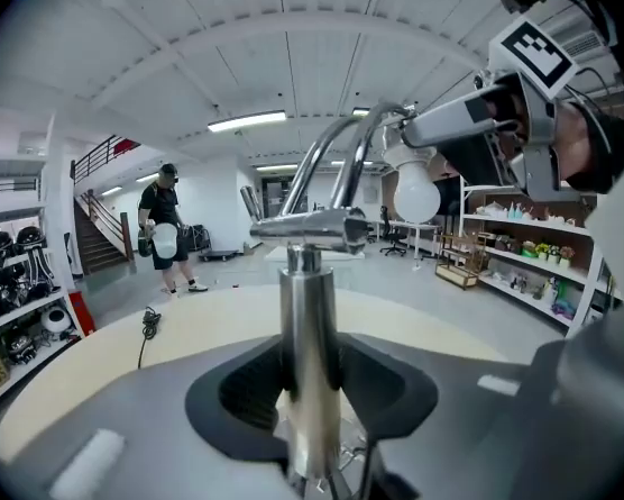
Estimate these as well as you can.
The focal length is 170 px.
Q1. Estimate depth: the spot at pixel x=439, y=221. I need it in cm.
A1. 326.3 centimetres

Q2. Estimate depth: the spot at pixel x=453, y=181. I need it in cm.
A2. 249.4 centimetres

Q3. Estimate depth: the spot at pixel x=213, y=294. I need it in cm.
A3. 55.3 centimetres

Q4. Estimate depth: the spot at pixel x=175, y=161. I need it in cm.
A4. 359.9 centimetres

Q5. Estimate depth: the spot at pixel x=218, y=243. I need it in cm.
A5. 441.6 centimetres

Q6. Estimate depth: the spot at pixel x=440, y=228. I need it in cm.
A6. 320.1 centimetres

